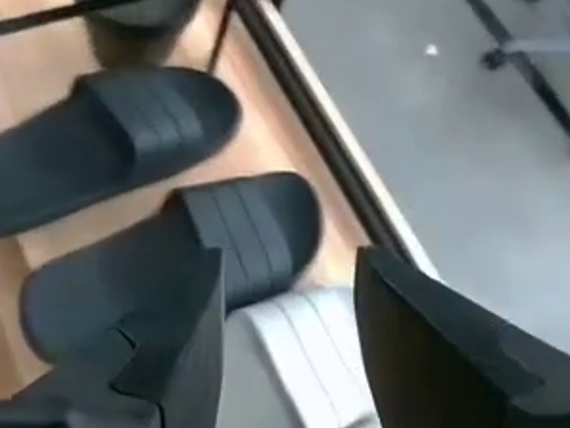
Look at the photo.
Question: Estimate how far from the lens the spot at [338, 407] is.
A: 41.1 centimetres B: 26.3 centimetres C: 16.9 centimetres
Answer: A: 41.1 centimetres

Question: Report the depth value at the spot at [532, 146].
A: 126.6 centimetres B: 191.6 centimetres
Answer: B: 191.6 centimetres

Question: The spot at [235, 35] is how far from the spot at [338, 407]?
A: 59.6 centimetres B: 40.3 centimetres C: 27.2 centimetres
Answer: B: 40.3 centimetres

Question: Give an estimate of the distance between the spot at [509, 325] and the spot at [173, 179].
A: 45.3 centimetres B: 21.1 centimetres
Answer: A: 45.3 centimetres

Question: Distance from camera: which is greater, the spot at [509, 325] or the spot at [235, 35]?
A: the spot at [235, 35] B: the spot at [509, 325]
Answer: A: the spot at [235, 35]

